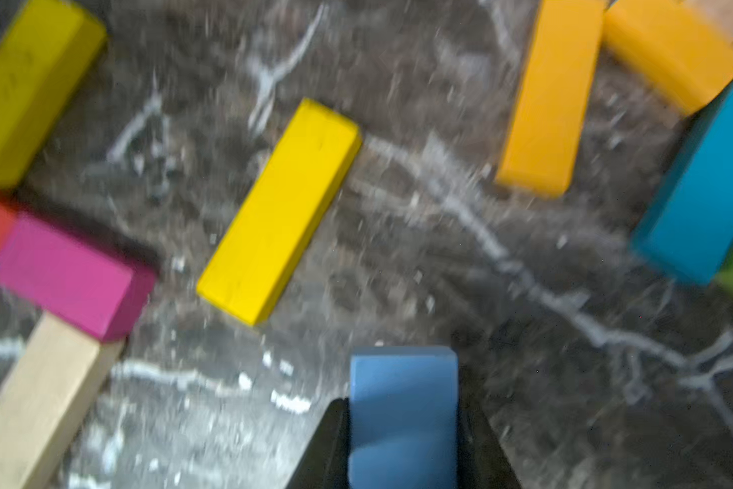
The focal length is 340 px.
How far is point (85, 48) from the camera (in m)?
0.170
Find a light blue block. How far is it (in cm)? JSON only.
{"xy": [404, 381], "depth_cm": 8.8}
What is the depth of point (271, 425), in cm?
14.7
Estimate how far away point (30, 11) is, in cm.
16.4
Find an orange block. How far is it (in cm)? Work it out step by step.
Location: (568, 34)
Edge pixels: (522, 80), (587, 97)
Size in pixels = √((587 − 522)² + (97 − 80)²) = 67 px
Physical size ≈ 3.0 cm
Depth = focal length × physical size ÷ size in pixels = 340 × 3.0 ÷ 67 = 15.2 cm
